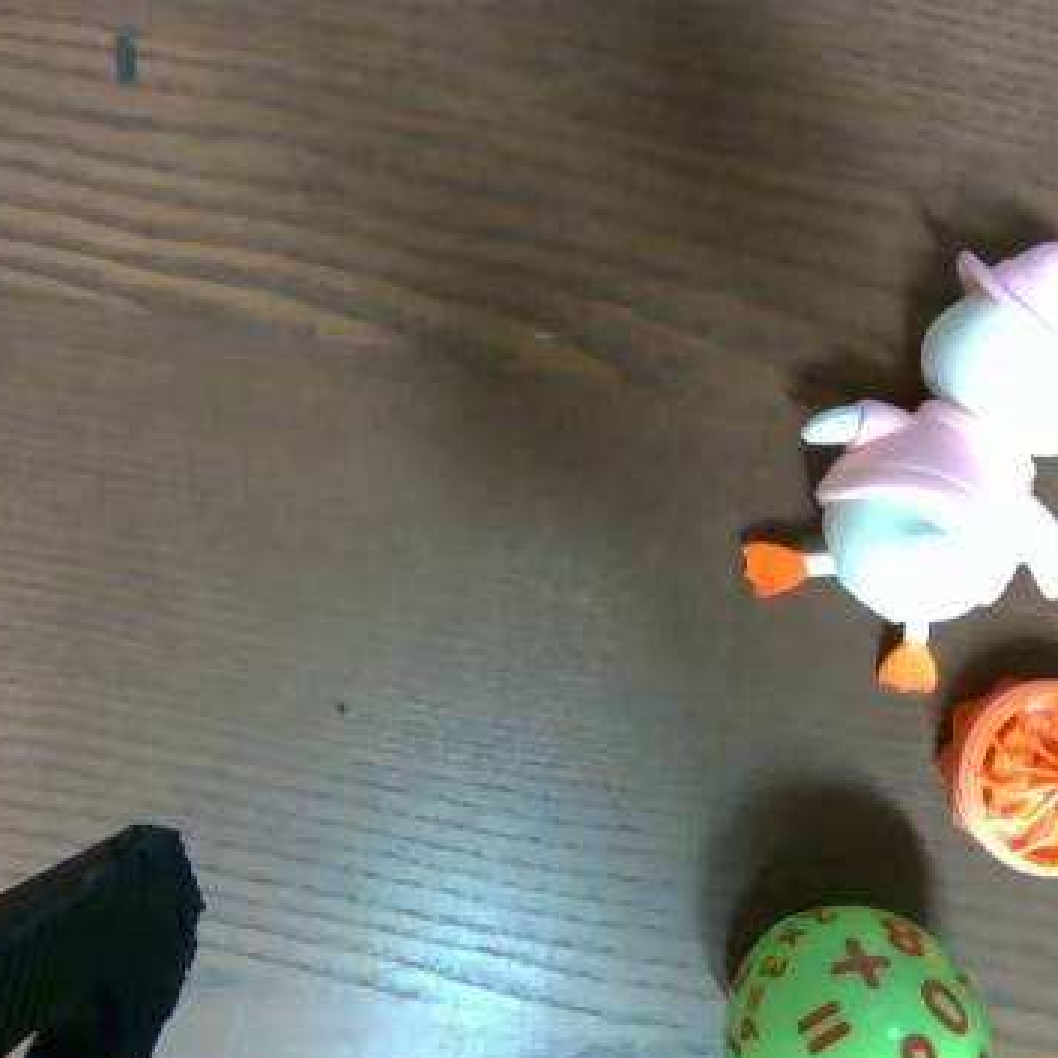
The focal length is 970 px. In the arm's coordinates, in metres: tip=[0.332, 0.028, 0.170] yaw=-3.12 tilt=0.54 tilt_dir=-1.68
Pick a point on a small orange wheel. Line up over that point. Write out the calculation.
Small orange wheel: pixel (1038, 763)
Spot straight below the gripper: (585, 708)
Error right in the picture: about 0.120 m
Error up in the picture: about -0.013 m
Picture right, in the arm's axes = (cos(yaw), sin(yaw)) = (cos(-3.12), sin(-3.12)) = (-1.000, -0.022)
Picture up, in the arm's axes = (-sin(yaw), cos(yaw)) = (0.022, -1.000)
Move = error right * picture right + error up * picture up = 0.120 * (-1.000, -0.022) + (-0.013) * (0.022, -1.000) = (-0.120, 0.010) m
Target = tip + move = (0.332, 0.028) + (-0.120, 0.010) = (0.212, 0.038) m
Length of the move = sqrt((-0.120)^2 + 0.010^2) = 0.120 m
Lined up before the move (within 0.02 m)? 0.120 >= 0.02, so no
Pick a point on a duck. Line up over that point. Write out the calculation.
Duck: pixel (939, 521)
Spot straight below the gripper: (585, 708)
Error right in the picture: about 0.084 m
Error up in the picture: about 0.049 m
Picture right, in the arm's axes = (cos(yaw), sin(yaw)) = (cos(-3.12), sin(-3.12)) = (-1.000, -0.022)
Picture up, in the arm's axes = (-sin(yaw), cos(yaw)) = (0.022, -1.000)
Move = error right * picture right + error up * picture up = 0.084 * (-1.000, -0.022) + 0.049 * (0.022, -1.000) = (-0.083, -0.051) m
Target = tip + move = (0.332, 0.028) + (-0.083, -0.051) = (0.249, -0.023) m
Length of the move = sqrt((-0.083)^2 + (-0.051)^2) = 0.097 m
Lined up before the move (within 0.02 m)? 0.097 >= 0.02, so no
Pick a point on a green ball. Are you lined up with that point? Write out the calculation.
Green ball: pixel (853, 996)
Spot straight below the gripper: (585, 708)
Error right in the picture: about 0.061 m
Error up in the picture: about -0.060 m
Picture right, in the arm's axes = (cos(yaw), sin(yaw)) = (cos(-3.12), sin(-3.12)) = (-1.000, -0.022)
Picture up, in the arm's axes = (-sin(yaw), cos(yaw)) = (0.022, -1.000)
Move = error right * picture right + error up * picture up = 0.061 * (-1.000, -0.022) + (-0.060) * (0.022, -1.000) = (-0.062, 0.059) m
Target = tip + move = (0.332, 0.028) + (-0.062, 0.059) = (0.270, 0.087) m
Length of the move = sqrt((-0.062)^2 + 0.059^2) = 0.086 m
Lined up (within 0.02 m)? 0.086 >= 0.02, so no
